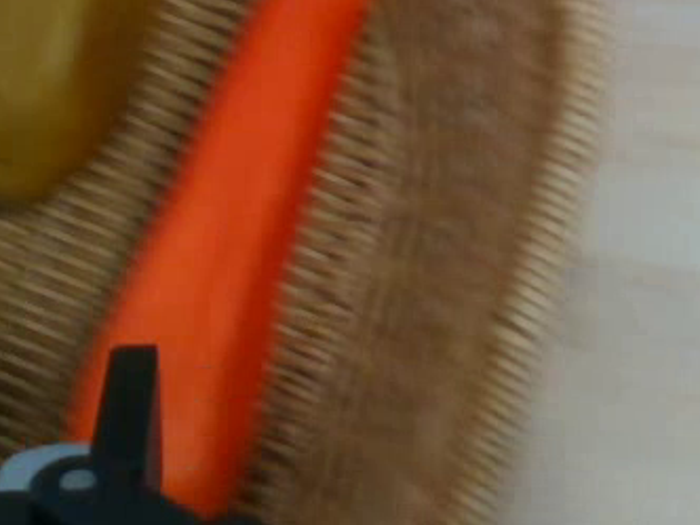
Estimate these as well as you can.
**Question:** The point at (652,494) from the potato near (32,13), distance (centimeters)?
**Answer:** 18.7

**Question:** Can you measure the carrot near (249,190) to the point at (631,504) (centimeters)?
**Answer:** 12.0

**Question:** Tell me how far into the scene the carrot near (249,190) sits, measured from the camera. Report lengths in centimeters.
**Answer:** 30.1

